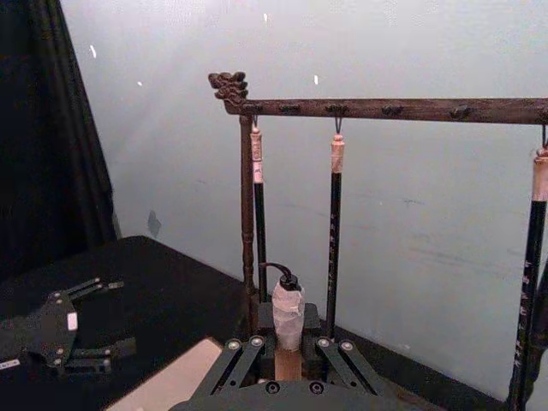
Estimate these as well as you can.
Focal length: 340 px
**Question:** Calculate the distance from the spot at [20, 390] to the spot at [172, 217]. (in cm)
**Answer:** roughly 40.2 cm

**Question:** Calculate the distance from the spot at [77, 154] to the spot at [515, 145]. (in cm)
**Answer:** roughly 92.2 cm

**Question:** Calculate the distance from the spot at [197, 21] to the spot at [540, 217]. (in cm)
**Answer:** roughly 53.3 cm

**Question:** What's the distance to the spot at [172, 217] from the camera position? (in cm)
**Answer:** roughly 76.0 cm

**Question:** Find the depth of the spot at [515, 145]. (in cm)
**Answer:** roughly 31.2 cm

